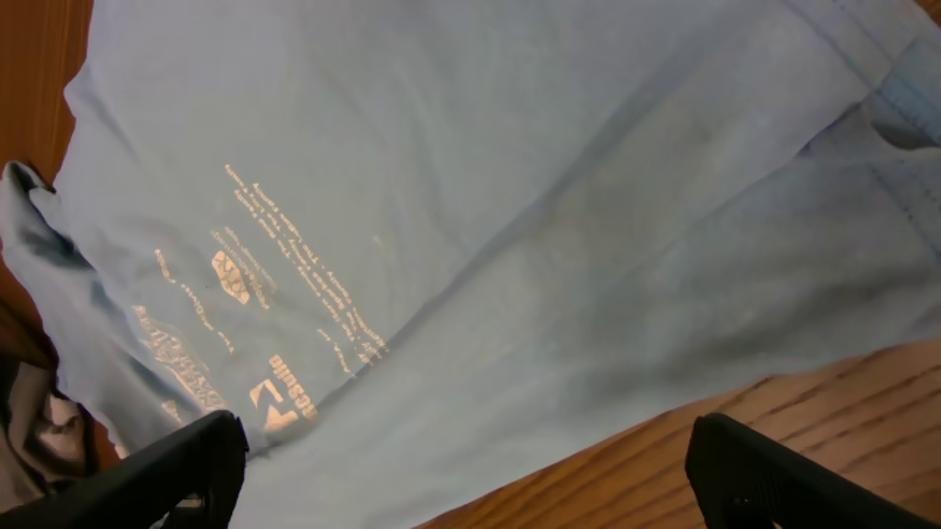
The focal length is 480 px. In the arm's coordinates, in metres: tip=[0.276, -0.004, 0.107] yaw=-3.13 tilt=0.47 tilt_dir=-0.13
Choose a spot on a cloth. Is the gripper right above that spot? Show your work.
Cloth: pixel (485, 166)
Going straight down, the gripper lands at: (597, 258)
Error right in the image ≈ -0.051 m
Error up in the image ≈ 0.033 m
Image right, in the arm's axes = (cos(yaw), sin(yaw)) = (cos(-3.13), sin(-3.13)) = (-1.000, -0.012)
Image up, in the arm's axes = (-sin(yaw), cos(yaw)) = (0.012, -1.000)
Move = error right · image right + error up · image up = -0.051 · (-1.000, -0.012) + 0.033 · (0.012, -1.000) = (0.051, -0.032) m
Goal = tip + move = (0.276, -0.004) + (0.051, -0.032) = (0.327, -0.036) m
Distance to move = √(0.051² + (-0.032)²) = 0.060 m
Lined up (within 0.02 m)? 0.060 ≥ 0.02, so no
